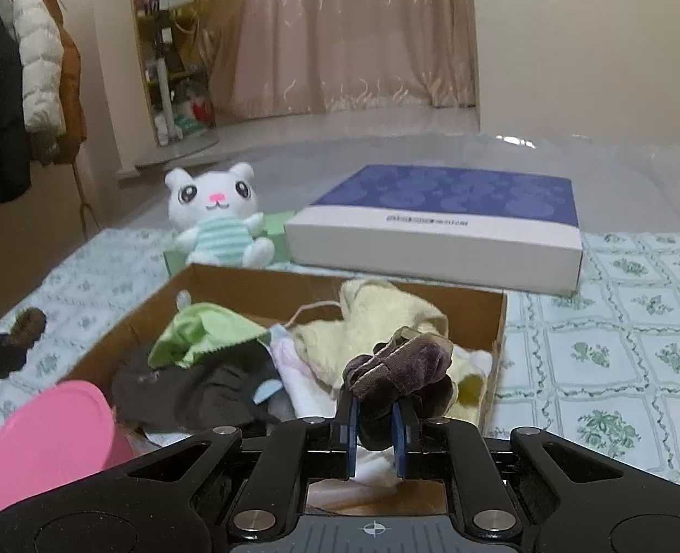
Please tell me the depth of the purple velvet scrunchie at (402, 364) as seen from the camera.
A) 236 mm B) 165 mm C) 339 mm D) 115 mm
D
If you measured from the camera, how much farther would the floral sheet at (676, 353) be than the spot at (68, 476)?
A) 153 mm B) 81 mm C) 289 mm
A
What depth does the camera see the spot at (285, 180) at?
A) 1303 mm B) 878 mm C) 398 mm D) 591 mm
B
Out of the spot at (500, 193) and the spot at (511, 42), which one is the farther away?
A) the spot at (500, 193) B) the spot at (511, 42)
B
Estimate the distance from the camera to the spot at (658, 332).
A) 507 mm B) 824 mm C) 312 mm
C
